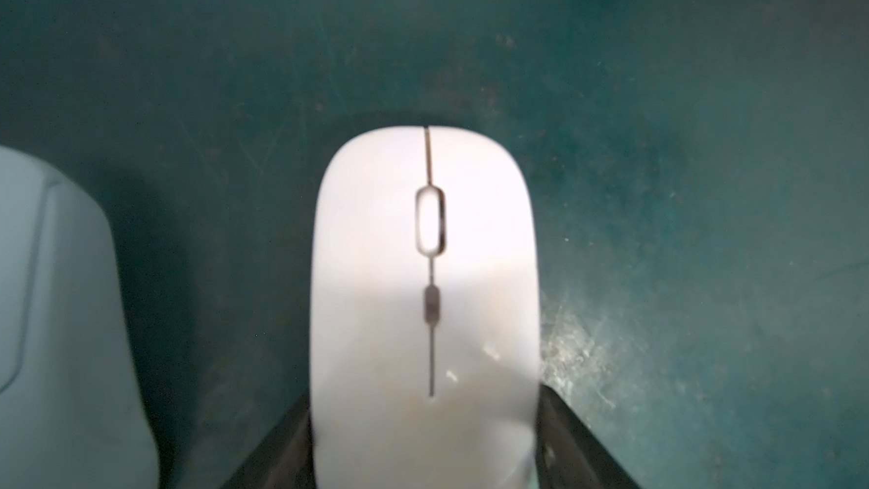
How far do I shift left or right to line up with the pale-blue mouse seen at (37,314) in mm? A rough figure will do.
left: 80 mm
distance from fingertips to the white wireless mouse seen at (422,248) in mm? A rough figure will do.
49 mm
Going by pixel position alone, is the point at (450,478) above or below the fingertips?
below
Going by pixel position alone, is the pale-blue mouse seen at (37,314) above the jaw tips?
yes
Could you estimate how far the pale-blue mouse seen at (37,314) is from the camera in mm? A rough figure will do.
67 mm
